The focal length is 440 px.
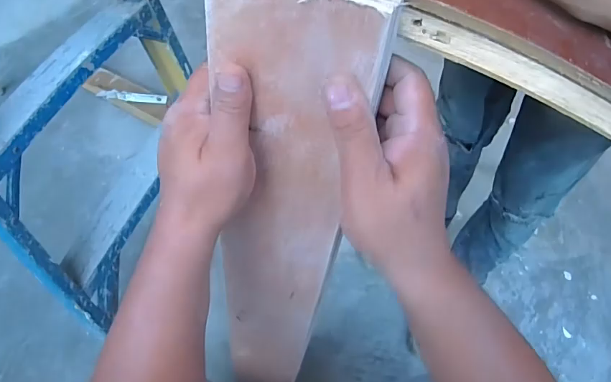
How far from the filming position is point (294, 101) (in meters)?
0.26

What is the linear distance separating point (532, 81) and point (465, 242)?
67.5 cm

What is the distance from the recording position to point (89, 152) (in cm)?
115.2

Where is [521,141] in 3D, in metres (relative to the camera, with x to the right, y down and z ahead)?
(0.349, -0.083, 0.649)

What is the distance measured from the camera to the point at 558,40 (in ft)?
0.73

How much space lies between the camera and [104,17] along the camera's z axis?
2.232 ft

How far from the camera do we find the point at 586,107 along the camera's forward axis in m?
0.24

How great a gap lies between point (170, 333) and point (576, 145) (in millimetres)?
588

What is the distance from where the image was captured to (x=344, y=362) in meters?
0.94

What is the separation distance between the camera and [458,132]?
775 mm

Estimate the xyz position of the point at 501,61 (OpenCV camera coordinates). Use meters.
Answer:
(0.123, -0.082, 0.248)

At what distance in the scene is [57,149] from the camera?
3.881ft

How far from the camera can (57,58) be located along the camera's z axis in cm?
60.9

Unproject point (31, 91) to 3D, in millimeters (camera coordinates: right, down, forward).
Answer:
(-411, -160, 565)
